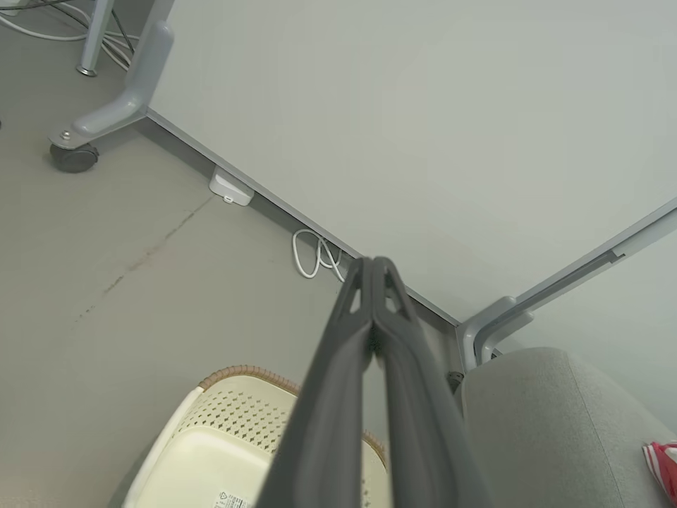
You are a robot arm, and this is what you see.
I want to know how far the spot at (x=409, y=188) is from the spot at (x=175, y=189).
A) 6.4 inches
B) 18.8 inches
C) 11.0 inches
B
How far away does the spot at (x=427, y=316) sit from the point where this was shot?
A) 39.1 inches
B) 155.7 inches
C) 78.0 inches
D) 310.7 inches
A
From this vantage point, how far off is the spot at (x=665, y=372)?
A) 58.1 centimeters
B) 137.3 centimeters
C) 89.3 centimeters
C
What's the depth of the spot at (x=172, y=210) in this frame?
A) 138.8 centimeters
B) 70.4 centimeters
B
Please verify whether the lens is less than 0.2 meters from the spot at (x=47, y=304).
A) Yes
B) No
B
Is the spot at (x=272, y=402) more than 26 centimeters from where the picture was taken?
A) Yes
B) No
A
